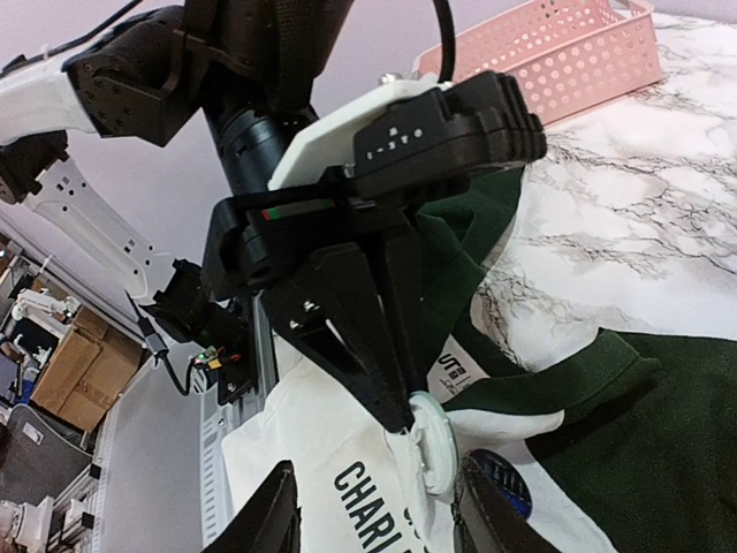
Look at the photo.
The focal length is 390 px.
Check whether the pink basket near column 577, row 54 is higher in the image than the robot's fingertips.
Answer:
Yes.
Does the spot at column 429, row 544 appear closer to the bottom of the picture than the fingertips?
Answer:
Yes.
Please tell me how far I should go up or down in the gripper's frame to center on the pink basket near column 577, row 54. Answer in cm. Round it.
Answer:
You'd move 15 cm up.
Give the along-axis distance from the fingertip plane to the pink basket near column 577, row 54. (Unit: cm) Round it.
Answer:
30 cm or so.
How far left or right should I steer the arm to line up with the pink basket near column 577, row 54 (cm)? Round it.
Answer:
It comes to 20 cm right.
